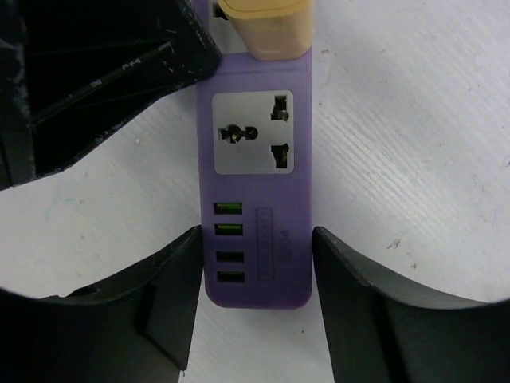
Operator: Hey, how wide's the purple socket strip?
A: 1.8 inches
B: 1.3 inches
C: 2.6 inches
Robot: A
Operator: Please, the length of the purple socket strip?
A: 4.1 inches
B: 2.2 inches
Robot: A
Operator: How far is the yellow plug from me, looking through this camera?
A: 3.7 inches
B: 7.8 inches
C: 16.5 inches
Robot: A
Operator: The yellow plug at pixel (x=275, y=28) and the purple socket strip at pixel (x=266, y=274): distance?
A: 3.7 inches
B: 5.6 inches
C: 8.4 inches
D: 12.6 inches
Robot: A
